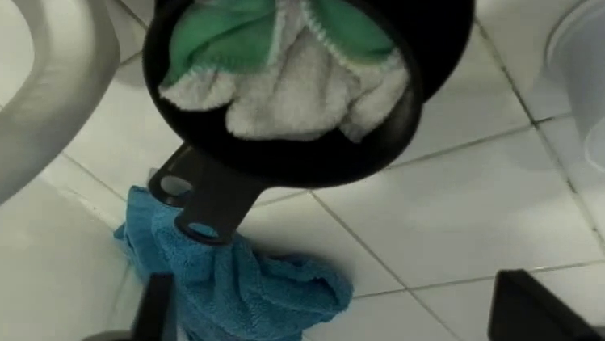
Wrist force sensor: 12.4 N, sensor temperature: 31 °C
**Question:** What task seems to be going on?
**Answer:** The robot seems to be handling or tidying cloths on a tiled surface.

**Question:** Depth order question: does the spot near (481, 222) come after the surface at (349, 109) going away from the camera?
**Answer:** yes

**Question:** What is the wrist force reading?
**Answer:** The wrist force reading is 12.4 N.

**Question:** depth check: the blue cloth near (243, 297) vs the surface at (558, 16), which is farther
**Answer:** blue cloth near (243, 297)

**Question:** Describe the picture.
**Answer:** A green and white cloth sits in a dark, round, pan-like container above white tiles, with a crumpled blue cloth lying nearby.

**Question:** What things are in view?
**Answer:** There is a green and white cloth, a black pan-like container, a blue cloth, white tiles, a curved white object, a pale container at the right, and dark gripper fingers.

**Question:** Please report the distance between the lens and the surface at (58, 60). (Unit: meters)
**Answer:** 0.195

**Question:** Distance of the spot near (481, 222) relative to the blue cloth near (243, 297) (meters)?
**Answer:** 0.147

